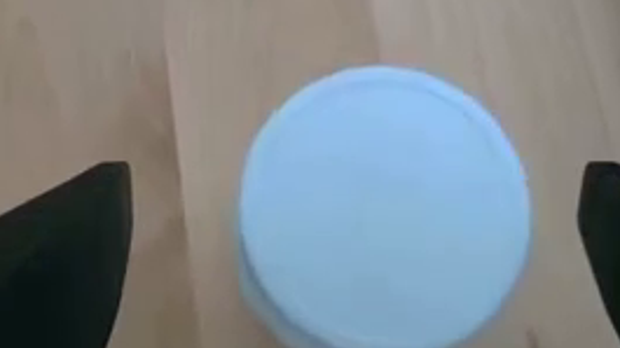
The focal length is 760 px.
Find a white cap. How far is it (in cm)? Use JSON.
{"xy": [382, 188], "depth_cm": 10.4}
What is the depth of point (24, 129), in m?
0.18
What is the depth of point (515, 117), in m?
0.18
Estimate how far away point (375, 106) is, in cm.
10.8
